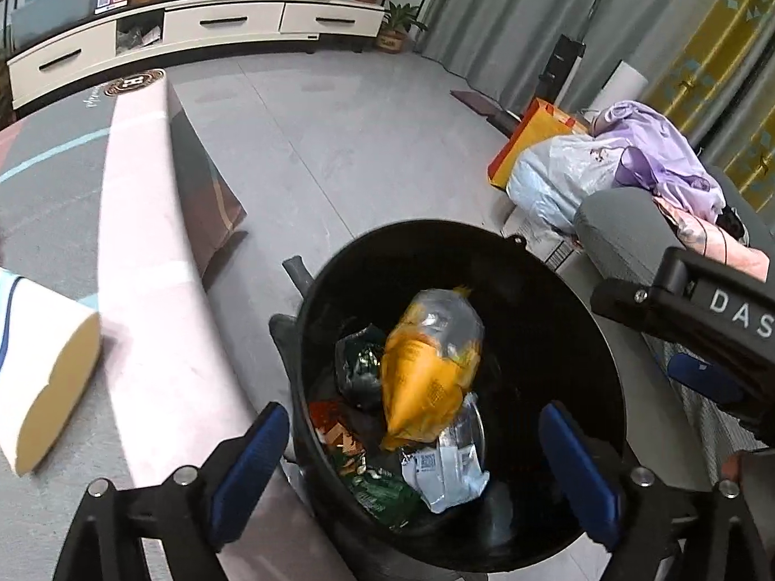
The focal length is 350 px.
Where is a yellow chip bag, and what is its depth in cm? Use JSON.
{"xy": [427, 384], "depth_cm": 22.3}
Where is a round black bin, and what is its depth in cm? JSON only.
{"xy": [572, 312], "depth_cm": 24.9}
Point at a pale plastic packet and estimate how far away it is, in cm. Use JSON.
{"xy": [446, 466], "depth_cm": 27.8}
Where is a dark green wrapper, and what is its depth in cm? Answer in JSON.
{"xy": [362, 368], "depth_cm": 28.2}
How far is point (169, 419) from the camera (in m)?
0.118
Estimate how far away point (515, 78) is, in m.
1.623
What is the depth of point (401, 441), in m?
0.216
